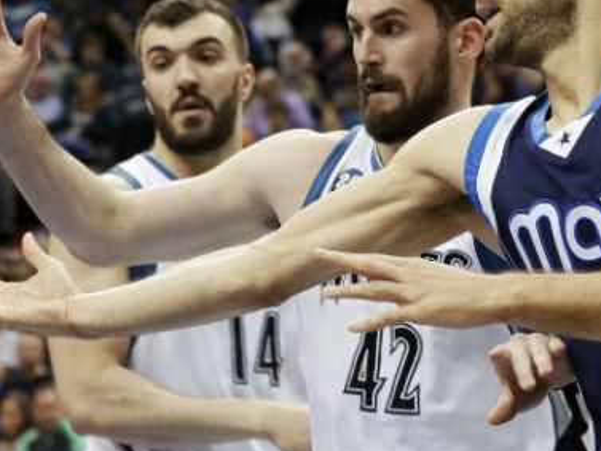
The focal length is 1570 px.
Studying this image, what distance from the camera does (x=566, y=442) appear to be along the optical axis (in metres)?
4.12

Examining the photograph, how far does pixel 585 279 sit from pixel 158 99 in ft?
9.44

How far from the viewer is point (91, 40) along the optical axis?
16.6 meters

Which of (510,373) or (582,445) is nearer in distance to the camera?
(510,373)

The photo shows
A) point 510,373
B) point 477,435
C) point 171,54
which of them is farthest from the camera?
point 171,54

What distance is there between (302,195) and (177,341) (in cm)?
101

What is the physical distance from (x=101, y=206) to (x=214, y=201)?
0.33 meters

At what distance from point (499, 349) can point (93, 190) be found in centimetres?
150

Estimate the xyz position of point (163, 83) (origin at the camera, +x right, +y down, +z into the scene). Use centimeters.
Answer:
(-48, -50, 549)

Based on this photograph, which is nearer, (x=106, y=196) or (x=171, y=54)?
(x=106, y=196)

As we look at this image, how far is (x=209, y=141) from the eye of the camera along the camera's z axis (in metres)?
5.42

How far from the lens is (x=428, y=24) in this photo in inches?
175

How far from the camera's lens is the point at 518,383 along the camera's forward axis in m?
3.23

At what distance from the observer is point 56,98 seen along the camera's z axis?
15.8m

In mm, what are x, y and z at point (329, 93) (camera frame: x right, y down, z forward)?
(260, -1201, 14238)

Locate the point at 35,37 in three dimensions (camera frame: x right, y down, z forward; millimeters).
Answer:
(-671, -477, 3973)

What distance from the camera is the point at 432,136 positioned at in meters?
3.72

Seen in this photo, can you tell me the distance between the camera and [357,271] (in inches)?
116

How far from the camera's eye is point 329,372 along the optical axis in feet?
13.9

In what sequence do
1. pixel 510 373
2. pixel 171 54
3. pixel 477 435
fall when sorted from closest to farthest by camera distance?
pixel 510 373 < pixel 477 435 < pixel 171 54

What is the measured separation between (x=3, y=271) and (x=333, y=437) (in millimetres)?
7915

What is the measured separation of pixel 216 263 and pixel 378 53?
1014 mm
